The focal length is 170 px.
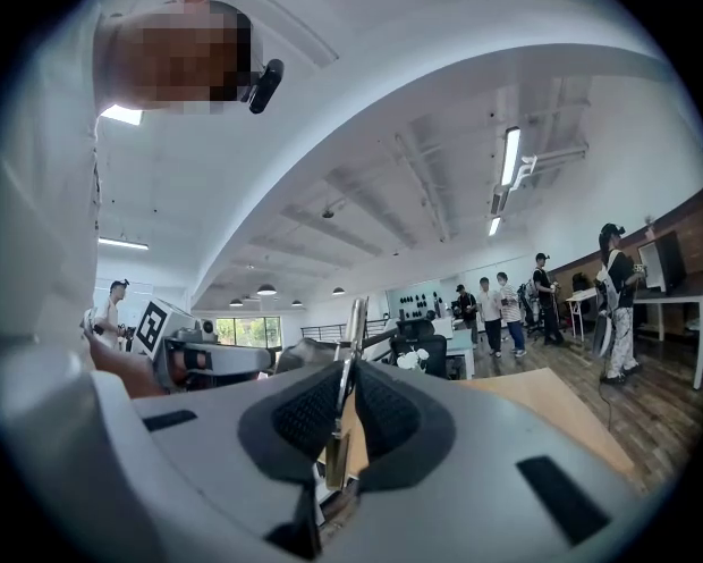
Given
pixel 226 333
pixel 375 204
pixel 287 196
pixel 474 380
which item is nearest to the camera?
pixel 474 380

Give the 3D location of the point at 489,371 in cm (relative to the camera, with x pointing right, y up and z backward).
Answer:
(218.3, -144.1, -211.2)

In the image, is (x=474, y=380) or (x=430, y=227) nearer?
(x=474, y=380)

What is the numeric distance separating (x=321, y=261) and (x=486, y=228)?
5.64 m

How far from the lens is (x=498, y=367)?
211.2cm

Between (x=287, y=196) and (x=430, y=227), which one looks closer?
(x=287, y=196)

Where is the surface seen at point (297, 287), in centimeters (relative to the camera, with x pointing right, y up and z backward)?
(-227.8, -26.8, -704.1)

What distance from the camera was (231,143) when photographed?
60.24 inches

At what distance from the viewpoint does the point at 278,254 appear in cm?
510.1

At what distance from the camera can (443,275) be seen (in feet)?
17.96

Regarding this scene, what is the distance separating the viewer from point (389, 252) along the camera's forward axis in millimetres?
6498

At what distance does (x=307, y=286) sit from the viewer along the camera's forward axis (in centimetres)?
718.2

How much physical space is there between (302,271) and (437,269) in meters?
5.01

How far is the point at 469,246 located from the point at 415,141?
14.254ft

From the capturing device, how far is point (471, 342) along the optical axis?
1.61m

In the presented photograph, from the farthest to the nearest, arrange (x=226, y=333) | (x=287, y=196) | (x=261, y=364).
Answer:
(x=226, y=333) → (x=287, y=196) → (x=261, y=364)

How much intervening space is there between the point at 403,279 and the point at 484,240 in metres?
3.14

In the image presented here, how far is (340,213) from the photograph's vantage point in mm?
3885

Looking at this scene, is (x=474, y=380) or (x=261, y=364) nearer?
(x=261, y=364)

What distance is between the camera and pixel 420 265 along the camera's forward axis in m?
6.00

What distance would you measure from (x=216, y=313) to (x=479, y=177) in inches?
344.78

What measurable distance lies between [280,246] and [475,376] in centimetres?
536.2

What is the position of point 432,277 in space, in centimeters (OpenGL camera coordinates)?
(286.2, 13.3, -571.2)
